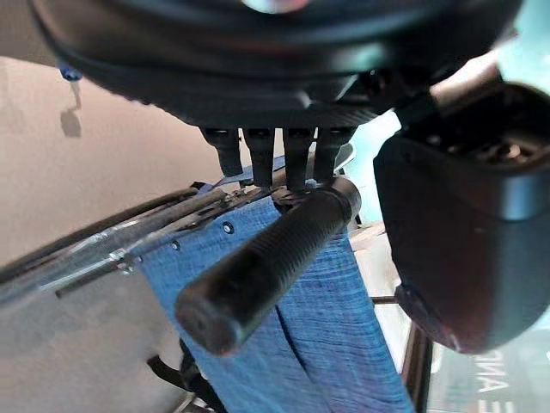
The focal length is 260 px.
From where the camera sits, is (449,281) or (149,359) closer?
(449,281)

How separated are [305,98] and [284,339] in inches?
11.46

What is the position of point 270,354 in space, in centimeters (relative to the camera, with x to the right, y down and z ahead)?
(-2.1, 17.6, 32.6)

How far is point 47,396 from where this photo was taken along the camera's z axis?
0.541 m

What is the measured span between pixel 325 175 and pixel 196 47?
0.113 meters

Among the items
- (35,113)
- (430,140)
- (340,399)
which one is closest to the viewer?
(430,140)

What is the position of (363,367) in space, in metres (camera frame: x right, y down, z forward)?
(0.074, 0.147, 0.250)

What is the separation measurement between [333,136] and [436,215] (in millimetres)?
67

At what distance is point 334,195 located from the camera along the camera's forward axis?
0.137m

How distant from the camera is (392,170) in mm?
72

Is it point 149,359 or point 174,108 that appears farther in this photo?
point 149,359

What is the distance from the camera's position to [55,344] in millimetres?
577

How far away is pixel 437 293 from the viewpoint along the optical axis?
76 mm

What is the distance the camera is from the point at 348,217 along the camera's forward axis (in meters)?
0.138

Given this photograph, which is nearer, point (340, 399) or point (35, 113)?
point (340, 399)

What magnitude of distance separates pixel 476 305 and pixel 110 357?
0.833 meters

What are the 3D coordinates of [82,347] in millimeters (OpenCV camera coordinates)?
(-485, 315, 614)

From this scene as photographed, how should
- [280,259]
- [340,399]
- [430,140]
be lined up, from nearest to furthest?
[430,140] < [280,259] < [340,399]

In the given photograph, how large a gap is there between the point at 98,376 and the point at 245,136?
78.9 cm

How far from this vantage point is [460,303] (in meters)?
0.071

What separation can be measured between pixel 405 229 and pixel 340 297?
17.7 cm

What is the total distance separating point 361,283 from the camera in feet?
0.759

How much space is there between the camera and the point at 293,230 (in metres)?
0.107
